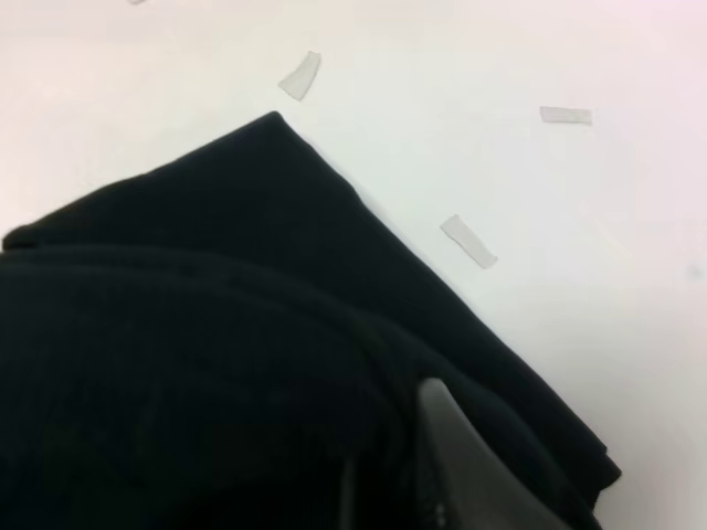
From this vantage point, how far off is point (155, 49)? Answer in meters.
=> 0.324
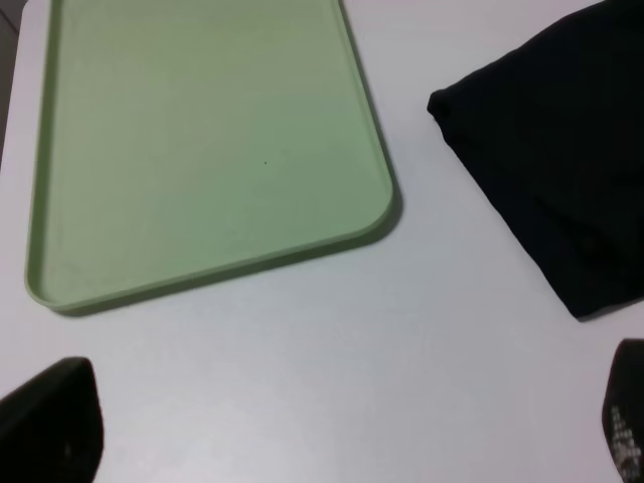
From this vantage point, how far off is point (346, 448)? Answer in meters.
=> 0.347
